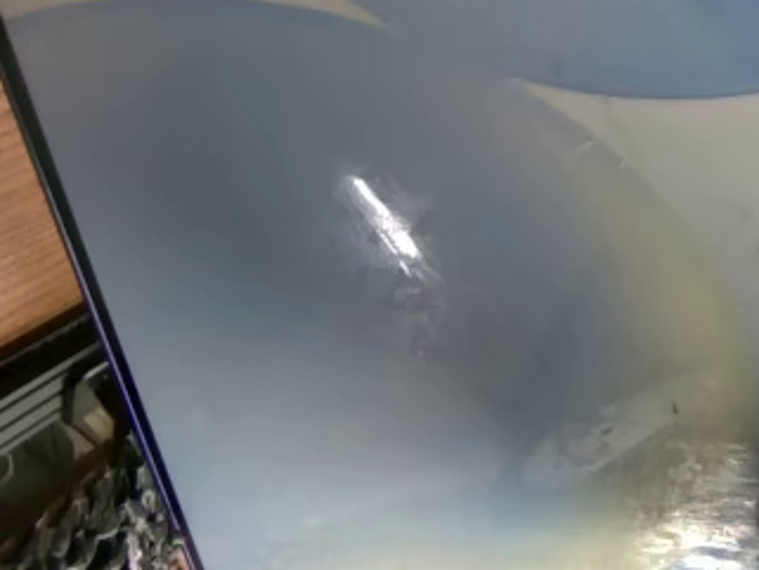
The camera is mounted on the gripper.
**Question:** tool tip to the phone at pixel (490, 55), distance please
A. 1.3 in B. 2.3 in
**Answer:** B. 2.3 in

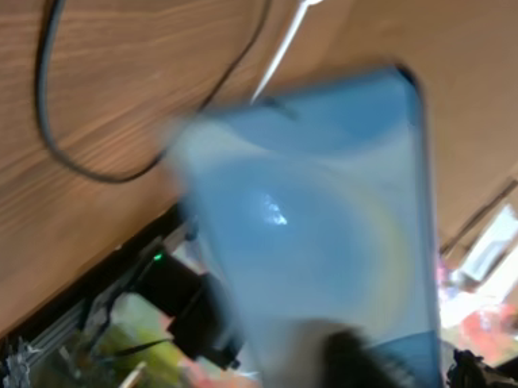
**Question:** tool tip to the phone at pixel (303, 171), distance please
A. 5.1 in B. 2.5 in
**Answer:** B. 2.5 in

